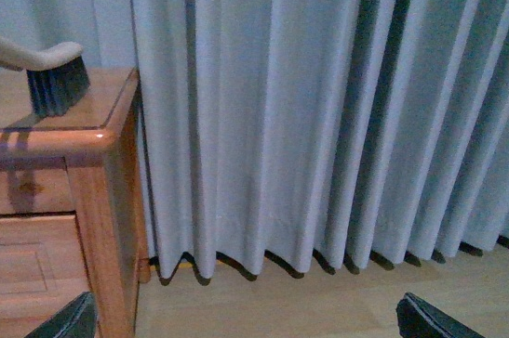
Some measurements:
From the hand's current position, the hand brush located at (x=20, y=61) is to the left.
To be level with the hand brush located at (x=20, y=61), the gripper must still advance 31 centimeters.
